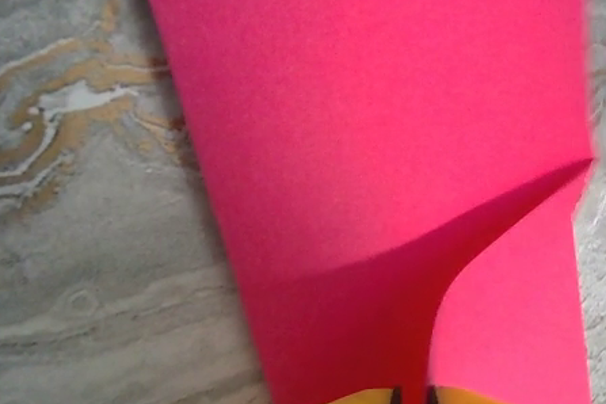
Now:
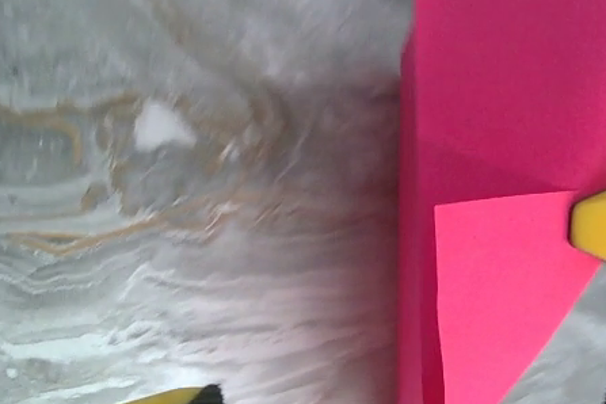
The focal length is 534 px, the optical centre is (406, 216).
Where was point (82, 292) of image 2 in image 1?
out of view
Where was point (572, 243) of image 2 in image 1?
moved
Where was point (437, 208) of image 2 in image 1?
moved
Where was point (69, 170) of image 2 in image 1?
out of view
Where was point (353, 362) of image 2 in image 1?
hidden
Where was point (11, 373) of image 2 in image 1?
out of view
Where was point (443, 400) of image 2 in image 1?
out of view
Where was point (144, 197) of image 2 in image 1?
out of view
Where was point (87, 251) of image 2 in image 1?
out of view
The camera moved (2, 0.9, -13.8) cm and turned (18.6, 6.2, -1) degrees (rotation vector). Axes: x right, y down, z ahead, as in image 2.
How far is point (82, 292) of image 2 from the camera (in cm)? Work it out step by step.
Match in image 1: out of view, so can't triangulate
Depth ≈ 16.6 cm
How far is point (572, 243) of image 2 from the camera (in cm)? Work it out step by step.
Match in image 1: it moved, so can't triangulate
Depth ≈ 18.2 cm
